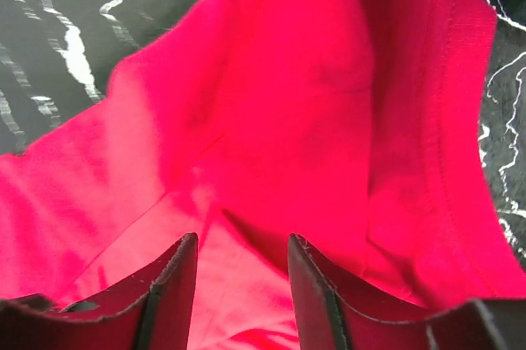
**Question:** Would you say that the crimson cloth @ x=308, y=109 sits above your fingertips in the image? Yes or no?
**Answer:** yes

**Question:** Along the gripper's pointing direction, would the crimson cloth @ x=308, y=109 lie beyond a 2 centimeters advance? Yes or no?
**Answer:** yes

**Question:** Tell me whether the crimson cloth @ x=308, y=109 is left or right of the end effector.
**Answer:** right

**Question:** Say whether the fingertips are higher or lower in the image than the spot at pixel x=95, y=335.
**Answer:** higher

